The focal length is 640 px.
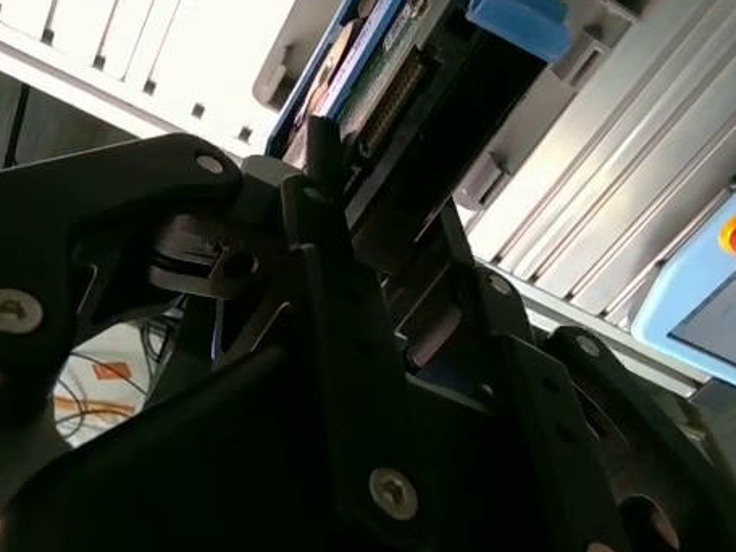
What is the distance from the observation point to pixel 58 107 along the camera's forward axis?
1300mm

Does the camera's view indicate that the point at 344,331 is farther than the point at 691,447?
No

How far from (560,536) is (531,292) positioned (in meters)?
0.518

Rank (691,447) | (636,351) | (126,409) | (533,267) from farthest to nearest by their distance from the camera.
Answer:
(126,409) → (636,351) → (533,267) → (691,447)

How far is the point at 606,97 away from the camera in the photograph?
0.477m

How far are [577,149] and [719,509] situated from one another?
0.437 m

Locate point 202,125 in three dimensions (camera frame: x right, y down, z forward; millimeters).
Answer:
(-128, -117, 481)

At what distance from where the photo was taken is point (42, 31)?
1.426 ft

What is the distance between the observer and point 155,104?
0.470 meters

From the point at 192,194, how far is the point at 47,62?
430mm

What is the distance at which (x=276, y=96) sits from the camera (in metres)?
0.455

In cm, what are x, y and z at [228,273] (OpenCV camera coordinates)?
(-2.4, 0.0, 10.9)

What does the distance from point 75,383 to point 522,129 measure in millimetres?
1427

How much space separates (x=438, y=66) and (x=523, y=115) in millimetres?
376

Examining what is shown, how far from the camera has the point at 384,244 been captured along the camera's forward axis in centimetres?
13.7

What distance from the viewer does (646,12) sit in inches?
15.83

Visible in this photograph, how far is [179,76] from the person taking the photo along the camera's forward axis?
18.06 inches

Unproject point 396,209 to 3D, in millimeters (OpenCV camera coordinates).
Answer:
(6, -14, 134)

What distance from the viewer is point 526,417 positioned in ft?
0.301

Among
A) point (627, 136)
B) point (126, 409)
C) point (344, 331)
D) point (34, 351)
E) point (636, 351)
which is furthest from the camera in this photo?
point (126, 409)

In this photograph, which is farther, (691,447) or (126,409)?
(126,409)

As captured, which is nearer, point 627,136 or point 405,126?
point 405,126
